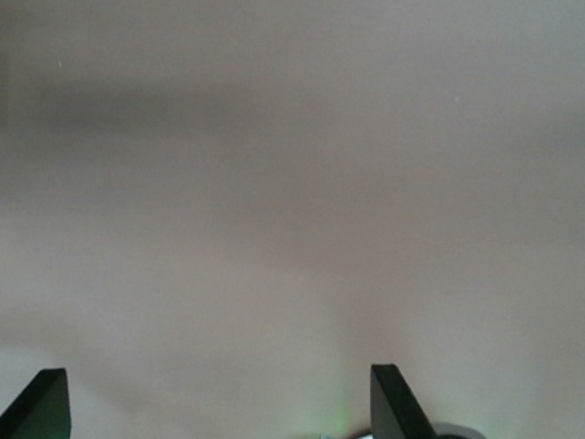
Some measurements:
> Is the camera more than 1300 mm away from the surface at (40, 364)? Reply YES or NO.
NO
> In this picture, how far from the camera is the surface at (437, 174)?
Roughly 470 mm.
> Is the distance from the camera to the surface at (384, 174) smaller than the distance from the camera to the surface at (220, 32)? Reply YES or NO.
NO
> Checking: how far is the surface at (437, 174) from the surface at (418, 45)?
Best guess: 119 mm.
> Guess how far the surface at (254, 316) is from the lens.
The surface at (254, 316) sits about 574 mm away.
> The surface at (80, 341) is how far from the camera?
Somewhere near 612 mm.
> Could you work out the distance between the surface at (384, 174) and the surface at (220, 32)?
Just about 191 mm.
> depth of the surface at (418, 45)
408 mm from the camera.
